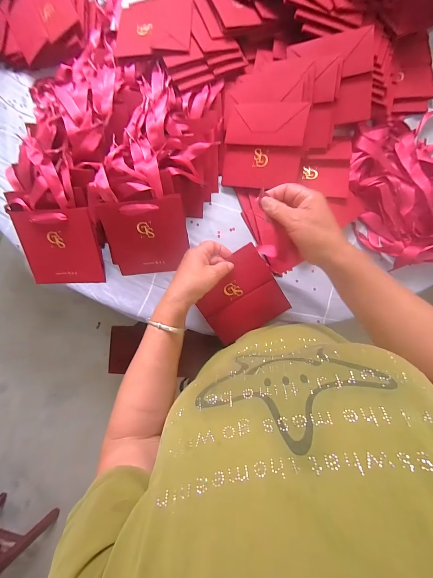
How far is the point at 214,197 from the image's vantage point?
51.2 cm

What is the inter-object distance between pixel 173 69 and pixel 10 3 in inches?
18.84

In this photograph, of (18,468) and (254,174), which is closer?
(254,174)

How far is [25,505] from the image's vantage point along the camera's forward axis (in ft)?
4.623

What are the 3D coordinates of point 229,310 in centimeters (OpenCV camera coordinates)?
(2.1, 3.5, 42.6)

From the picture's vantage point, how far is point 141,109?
0.464 metres

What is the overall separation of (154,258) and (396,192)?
45.7 centimetres

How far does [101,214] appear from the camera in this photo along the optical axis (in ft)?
1.447

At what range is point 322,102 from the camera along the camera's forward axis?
0.448 metres

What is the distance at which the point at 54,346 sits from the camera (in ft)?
4.661

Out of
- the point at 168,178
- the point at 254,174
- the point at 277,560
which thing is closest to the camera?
the point at 277,560

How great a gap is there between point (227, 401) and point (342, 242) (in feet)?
0.714

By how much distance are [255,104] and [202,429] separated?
1.698 ft

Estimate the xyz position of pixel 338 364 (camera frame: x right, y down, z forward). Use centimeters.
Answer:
(10.8, 6.7, 22.8)

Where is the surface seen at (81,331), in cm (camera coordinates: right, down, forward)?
(-74.5, 23.1, 141.3)

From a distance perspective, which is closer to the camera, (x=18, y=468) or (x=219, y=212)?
(x=219, y=212)

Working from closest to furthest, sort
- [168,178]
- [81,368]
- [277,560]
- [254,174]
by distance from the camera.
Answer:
[277,560] → [168,178] → [254,174] → [81,368]

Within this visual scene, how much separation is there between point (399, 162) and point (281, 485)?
0.557m

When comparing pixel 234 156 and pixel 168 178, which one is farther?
pixel 234 156

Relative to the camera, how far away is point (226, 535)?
0.158 m

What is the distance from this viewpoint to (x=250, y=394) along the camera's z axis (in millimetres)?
230

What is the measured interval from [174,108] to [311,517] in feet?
1.940

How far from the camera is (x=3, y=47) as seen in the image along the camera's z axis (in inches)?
23.69
